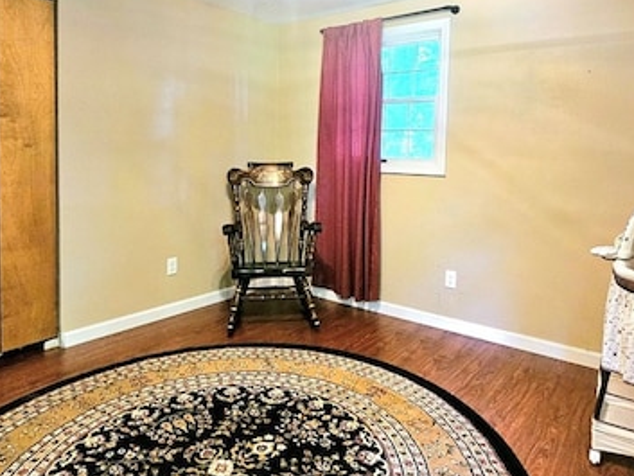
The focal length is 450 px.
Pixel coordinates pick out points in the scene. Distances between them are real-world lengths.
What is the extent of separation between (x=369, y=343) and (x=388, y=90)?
1.77 m

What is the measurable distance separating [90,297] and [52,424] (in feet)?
3.37

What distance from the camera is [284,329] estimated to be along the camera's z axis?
308cm

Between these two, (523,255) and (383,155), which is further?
(383,155)

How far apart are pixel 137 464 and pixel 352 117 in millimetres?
2447

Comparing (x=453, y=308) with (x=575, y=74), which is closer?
(x=575, y=74)

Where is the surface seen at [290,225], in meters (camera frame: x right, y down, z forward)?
(-0.21, -0.13, 3.55)

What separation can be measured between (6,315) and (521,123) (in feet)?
10.3

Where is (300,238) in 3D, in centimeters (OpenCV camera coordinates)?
(-11, -3, 335)

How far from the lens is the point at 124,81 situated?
9.32ft

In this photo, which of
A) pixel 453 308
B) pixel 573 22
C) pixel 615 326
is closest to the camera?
pixel 615 326

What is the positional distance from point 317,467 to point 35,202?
82.2 inches

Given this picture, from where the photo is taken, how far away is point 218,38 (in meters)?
3.29

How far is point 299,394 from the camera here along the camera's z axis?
2263 millimetres

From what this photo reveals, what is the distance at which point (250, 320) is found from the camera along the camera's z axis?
3239 mm

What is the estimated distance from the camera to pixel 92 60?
2.67m

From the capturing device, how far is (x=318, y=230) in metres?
3.18

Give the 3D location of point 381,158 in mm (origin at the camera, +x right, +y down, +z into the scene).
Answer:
(482, -605, 3256)

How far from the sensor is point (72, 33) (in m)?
2.57

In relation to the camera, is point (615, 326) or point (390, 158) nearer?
point (615, 326)

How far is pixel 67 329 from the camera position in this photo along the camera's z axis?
284 cm

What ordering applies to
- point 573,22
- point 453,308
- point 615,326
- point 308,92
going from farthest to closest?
point 308,92
point 453,308
point 573,22
point 615,326

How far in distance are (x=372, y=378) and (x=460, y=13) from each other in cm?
229
